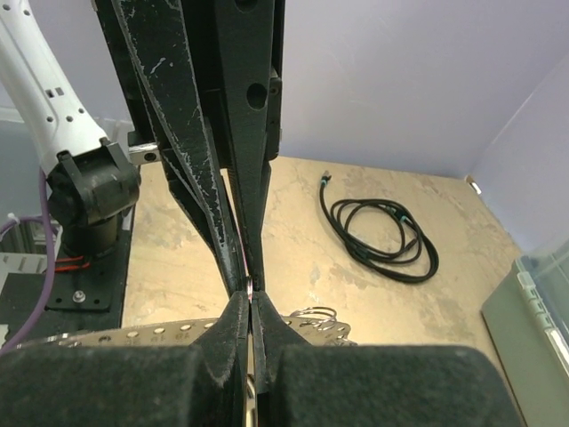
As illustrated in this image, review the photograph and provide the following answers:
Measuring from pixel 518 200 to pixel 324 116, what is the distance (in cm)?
43.1

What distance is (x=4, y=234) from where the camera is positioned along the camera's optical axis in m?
0.45

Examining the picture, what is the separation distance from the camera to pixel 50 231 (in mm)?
373

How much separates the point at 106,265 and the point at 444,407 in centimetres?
49.2

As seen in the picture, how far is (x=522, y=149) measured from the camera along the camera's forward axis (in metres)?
0.82

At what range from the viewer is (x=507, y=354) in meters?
0.53

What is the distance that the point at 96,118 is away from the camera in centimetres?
67.0

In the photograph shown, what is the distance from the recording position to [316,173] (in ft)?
2.47

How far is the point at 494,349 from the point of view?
0.56 m

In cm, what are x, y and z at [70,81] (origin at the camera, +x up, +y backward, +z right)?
(22.1, -61.9, -35.8)

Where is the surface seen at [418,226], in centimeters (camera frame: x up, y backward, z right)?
(-2.3, -70.4, 23.6)

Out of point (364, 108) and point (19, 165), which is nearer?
point (19, 165)

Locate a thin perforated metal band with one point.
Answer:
(139, 334)

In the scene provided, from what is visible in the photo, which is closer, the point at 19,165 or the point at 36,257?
the point at 36,257

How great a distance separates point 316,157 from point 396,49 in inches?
9.87

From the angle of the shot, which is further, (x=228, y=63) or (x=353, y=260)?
(x=353, y=260)

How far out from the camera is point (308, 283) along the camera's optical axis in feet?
1.80

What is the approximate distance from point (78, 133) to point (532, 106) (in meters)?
0.84
